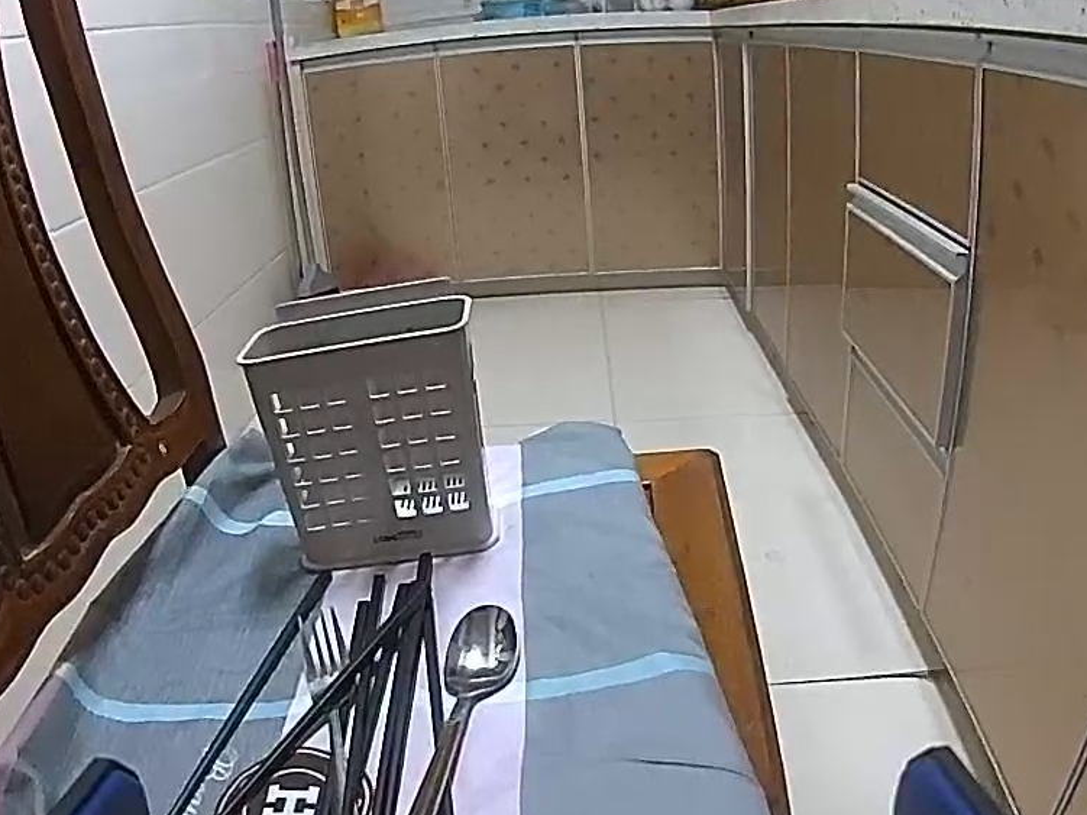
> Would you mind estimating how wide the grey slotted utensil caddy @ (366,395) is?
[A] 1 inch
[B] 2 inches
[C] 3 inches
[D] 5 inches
[D] 5 inches
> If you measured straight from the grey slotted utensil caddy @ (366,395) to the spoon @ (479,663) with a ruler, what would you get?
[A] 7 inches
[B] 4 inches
[A] 7 inches
